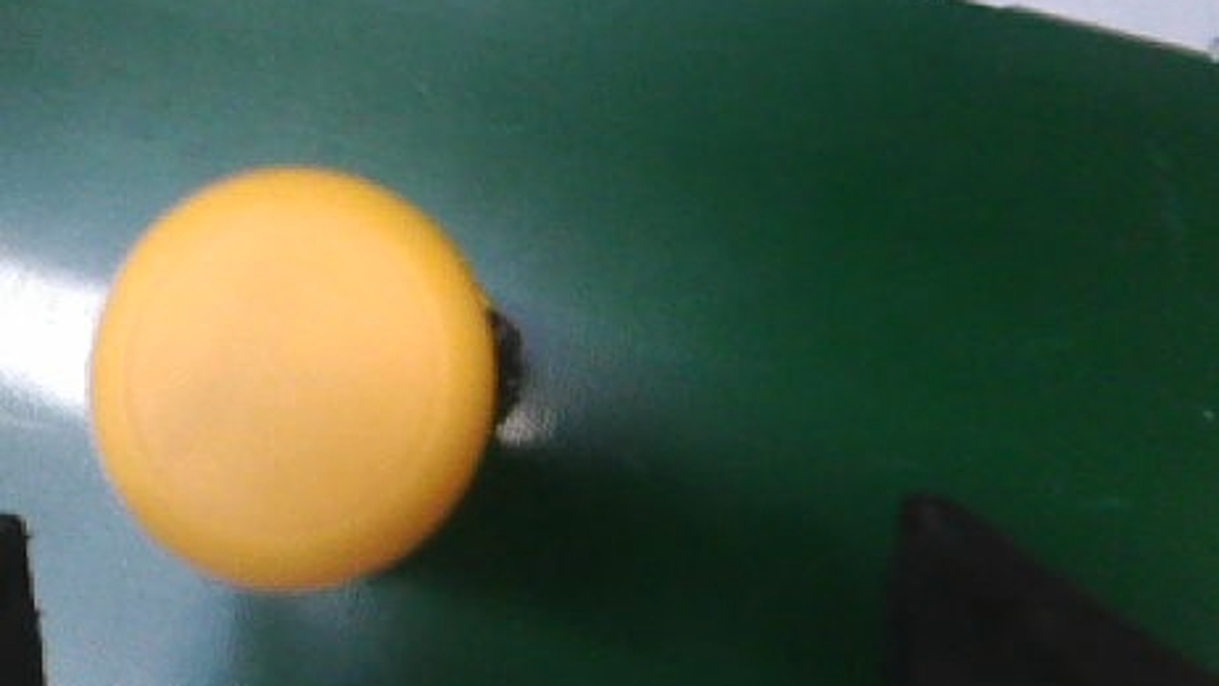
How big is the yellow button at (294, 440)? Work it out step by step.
True size ≈ 3.6 cm
Endpoints: (294, 170), (294, 587)
Size in pixels = 587 - 170 = 417 px
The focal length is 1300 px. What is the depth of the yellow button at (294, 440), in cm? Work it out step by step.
Distance from the camera = focal length * true size / size in pixels = 1300 * 3.6 / 417 = 11.2 cm
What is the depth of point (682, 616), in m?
0.19
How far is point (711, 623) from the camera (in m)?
0.18
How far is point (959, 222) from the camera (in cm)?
19.5
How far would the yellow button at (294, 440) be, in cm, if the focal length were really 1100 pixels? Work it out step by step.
Distance from the camera = focal length * true size / size in pixels = 1100 * 3.6 / 417 = 9.5 cm
